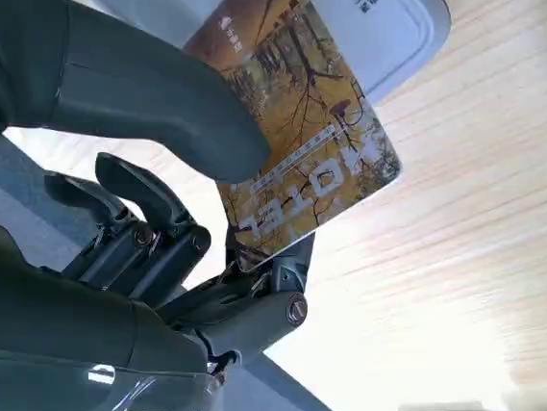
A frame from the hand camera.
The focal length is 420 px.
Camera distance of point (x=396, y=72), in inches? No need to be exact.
~6 inches
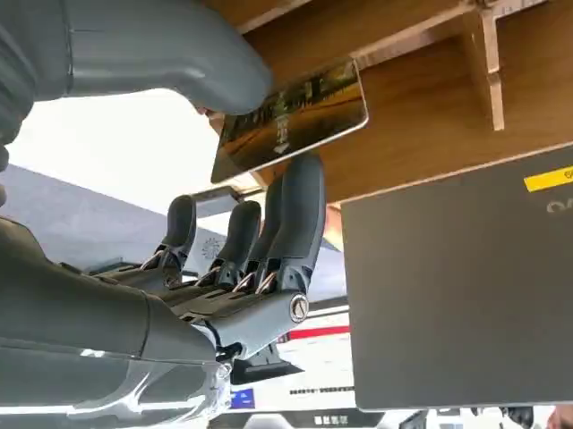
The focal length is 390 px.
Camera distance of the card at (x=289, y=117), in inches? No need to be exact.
~5 inches
